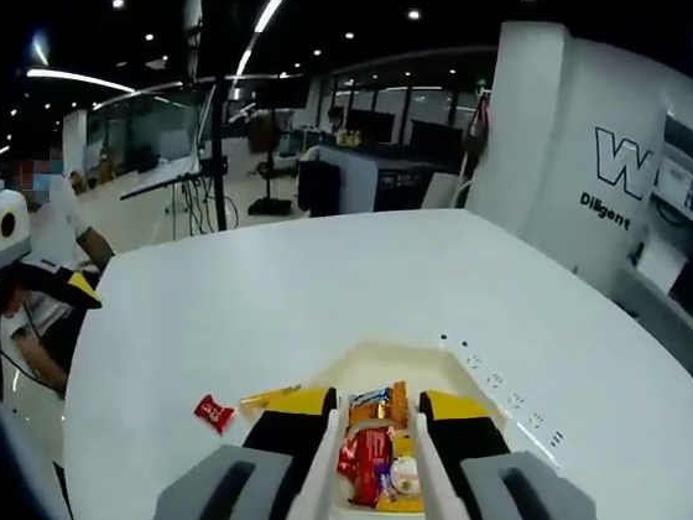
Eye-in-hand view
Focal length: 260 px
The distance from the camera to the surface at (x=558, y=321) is 15.6 inches.
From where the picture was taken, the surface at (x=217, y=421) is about 8.2 inches away.
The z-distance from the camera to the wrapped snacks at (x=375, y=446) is 7.5 inches.
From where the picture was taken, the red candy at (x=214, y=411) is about 8.5 inches away.
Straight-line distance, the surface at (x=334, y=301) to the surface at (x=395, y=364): 6.1 inches.
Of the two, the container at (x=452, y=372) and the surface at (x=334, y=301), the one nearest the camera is the container at (x=452, y=372).
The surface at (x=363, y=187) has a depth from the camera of 89.8 inches.
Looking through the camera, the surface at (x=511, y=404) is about 9.8 inches away.
